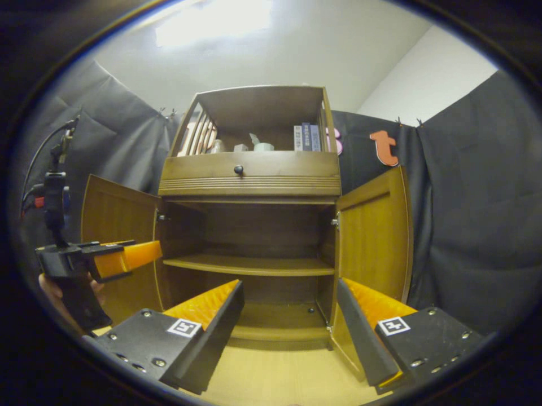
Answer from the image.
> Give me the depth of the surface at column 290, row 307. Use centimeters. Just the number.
68.4
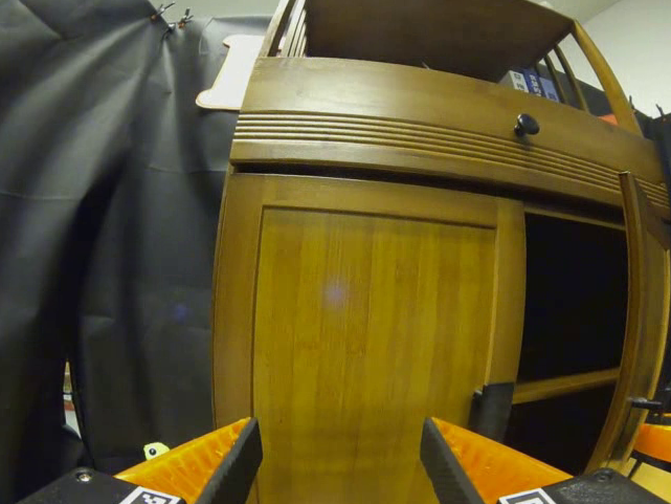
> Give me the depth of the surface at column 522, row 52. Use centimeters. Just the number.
57.9
